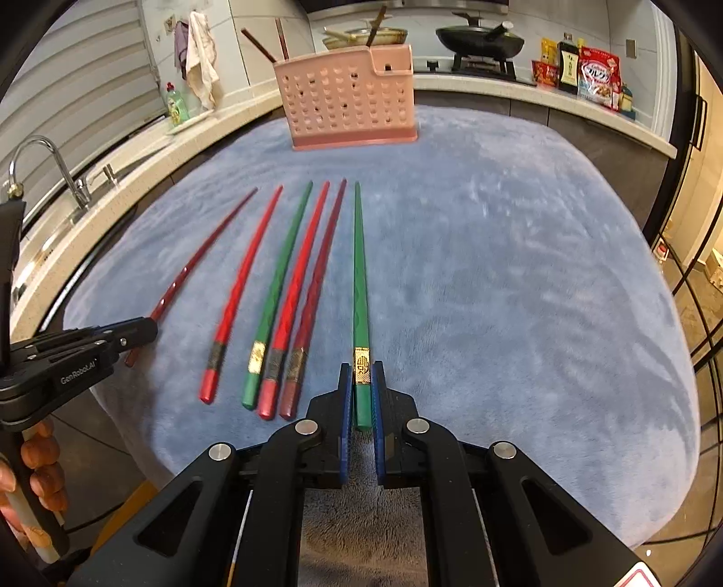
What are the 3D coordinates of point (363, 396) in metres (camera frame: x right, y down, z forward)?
(0.000, 0.042, 0.123)

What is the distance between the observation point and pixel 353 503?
101mm

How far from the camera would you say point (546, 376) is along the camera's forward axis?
0.413ft

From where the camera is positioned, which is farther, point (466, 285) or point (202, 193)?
point (202, 193)

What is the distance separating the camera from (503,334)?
0.146 metres

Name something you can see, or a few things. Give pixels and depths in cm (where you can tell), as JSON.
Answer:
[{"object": "tap", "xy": [67, 177]}, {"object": "green chopstick", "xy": [360, 280], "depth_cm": 18.2}]

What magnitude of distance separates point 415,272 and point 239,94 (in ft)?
3.239

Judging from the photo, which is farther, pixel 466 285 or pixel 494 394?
pixel 466 285

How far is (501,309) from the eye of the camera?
0.513 feet

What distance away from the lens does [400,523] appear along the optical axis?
93 millimetres

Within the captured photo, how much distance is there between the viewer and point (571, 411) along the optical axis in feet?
0.363

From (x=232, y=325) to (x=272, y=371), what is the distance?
52mm

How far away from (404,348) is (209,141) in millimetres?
630

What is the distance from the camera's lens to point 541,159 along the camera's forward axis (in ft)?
0.947

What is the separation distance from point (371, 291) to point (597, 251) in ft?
0.658

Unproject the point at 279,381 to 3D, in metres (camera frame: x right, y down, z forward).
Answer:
(-0.045, 0.042, 0.142)

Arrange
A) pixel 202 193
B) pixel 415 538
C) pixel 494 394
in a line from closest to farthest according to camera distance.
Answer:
1. pixel 415 538
2. pixel 494 394
3. pixel 202 193

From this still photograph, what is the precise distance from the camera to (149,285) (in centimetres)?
21.5
